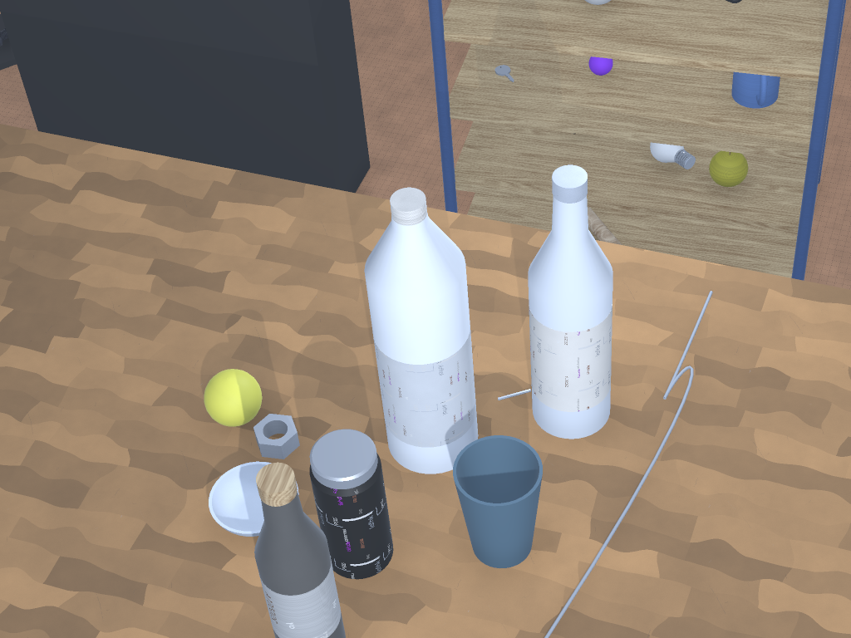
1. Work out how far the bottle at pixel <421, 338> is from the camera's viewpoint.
about 1.37 metres
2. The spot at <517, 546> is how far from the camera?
about 1.40 metres
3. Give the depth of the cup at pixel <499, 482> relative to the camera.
about 1.42 metres
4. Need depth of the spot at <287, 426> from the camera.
about 1.53 metres
